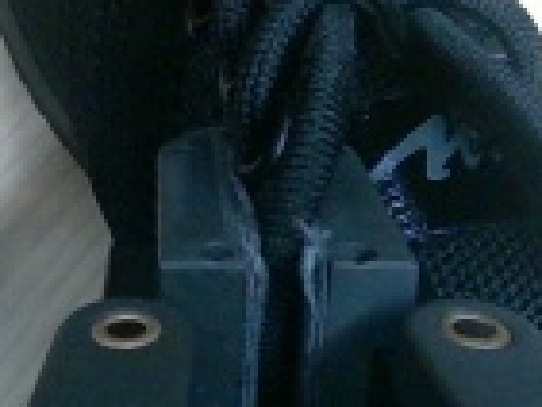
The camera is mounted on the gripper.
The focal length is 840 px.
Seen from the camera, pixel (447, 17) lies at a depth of 0.104m.
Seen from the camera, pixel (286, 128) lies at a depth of 0.096m.
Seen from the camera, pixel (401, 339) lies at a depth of 0.077m.
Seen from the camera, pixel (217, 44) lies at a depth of 0.112m.
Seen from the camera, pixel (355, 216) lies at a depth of 0.090m.
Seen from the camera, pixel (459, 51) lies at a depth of 0.099m.
